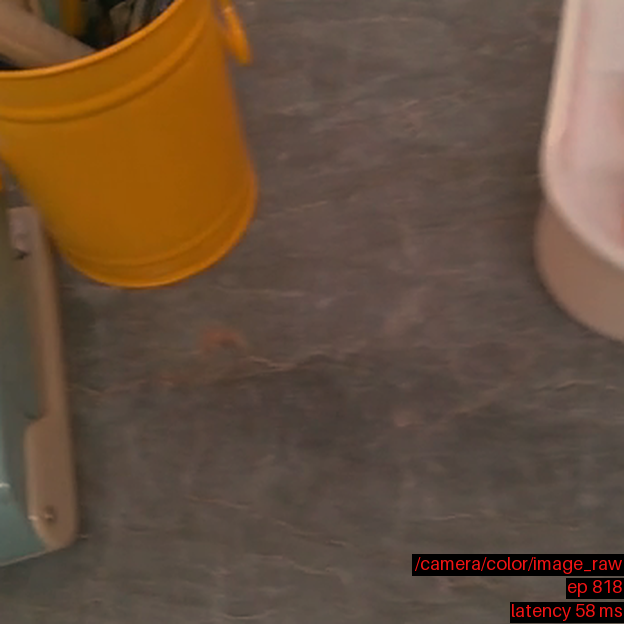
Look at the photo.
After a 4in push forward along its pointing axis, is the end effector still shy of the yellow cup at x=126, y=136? yes
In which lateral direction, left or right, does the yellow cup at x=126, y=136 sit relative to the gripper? left
